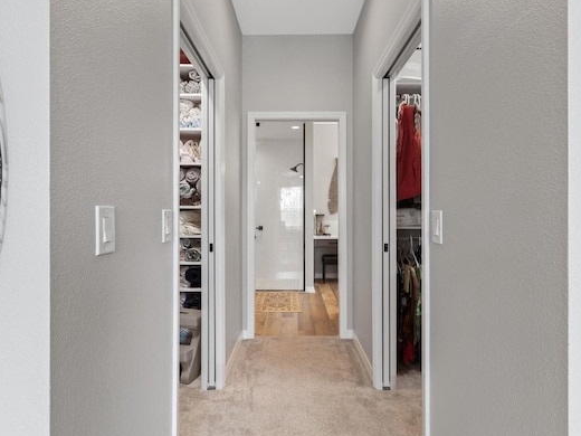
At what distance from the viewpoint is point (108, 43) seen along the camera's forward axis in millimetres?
1027

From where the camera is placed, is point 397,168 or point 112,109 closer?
point 112,109

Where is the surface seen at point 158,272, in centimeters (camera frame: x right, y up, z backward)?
(-47, -19, -140)

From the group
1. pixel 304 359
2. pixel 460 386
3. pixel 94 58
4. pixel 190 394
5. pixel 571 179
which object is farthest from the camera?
pixel 304 359

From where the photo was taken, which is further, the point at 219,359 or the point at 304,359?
the point at 304,359

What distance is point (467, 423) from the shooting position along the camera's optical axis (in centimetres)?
117

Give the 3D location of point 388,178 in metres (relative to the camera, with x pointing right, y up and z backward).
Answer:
(0.62, 0.25, -2.48)

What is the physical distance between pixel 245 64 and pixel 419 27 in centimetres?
192

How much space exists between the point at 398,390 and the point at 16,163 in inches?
92.7

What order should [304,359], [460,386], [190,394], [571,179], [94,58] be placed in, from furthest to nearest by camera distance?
[304,359]
[190,394]
[460,386]
[94,58]
[571,179]

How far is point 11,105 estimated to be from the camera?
31.8 inches

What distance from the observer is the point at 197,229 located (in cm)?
294

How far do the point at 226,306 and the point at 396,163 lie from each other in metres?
1.48

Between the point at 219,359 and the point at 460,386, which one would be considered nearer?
the point at 460,386

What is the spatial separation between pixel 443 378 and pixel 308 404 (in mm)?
1119

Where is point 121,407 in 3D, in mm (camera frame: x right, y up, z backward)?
(-478, -535, -1115)

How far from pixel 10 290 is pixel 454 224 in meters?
1.20

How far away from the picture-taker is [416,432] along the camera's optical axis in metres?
1.98

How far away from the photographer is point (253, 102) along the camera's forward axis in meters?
3.36

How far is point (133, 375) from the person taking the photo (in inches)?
47.1

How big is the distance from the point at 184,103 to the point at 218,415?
83.5 inches

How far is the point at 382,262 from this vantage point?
8.08 ft

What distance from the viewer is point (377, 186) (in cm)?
247
